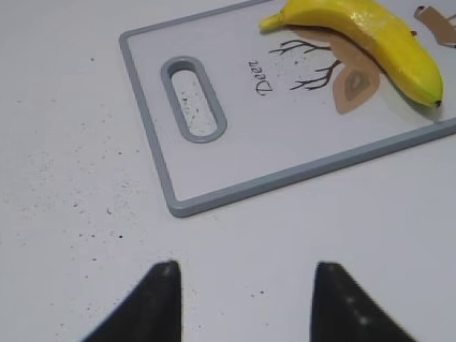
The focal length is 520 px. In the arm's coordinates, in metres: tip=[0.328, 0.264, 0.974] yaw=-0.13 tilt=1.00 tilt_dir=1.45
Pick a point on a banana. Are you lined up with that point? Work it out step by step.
Banana: pixel (352, 14)
Where the gripper would land if it went straight down: below the picture
Offset right in the picture: about 0.097 m
Offset up in the picture: about 0.345 m
Picture right, in the arm's axes = (cos(yaw), sin(yaw)) = (cos(-0.13), sin(-0.13)) = (0.992, -0.130)
Picture up, in the arm's axes = (-sin(yaw), cos(yaw)) = (0.130, 0.992)
Move = offset right * picture right + offset up * picture up = 0.097 * (0.992, -0.130) + 0.345 * (0.130, 0.992) = (0.141, 0.330) m
Target = tip + move = (0.328, 0.264) + (0.141, 0.330) = (0.469, 0.594) m
Length of the move = sqrt(0.141^2 + 0.330^2) = 0.359 m
Lined up (within 0.02 m)? 0.359 >= 0.02, so no
